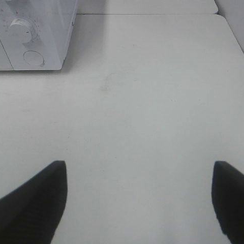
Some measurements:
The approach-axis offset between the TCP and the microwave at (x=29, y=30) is 34 cm.
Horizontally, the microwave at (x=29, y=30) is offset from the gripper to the left.
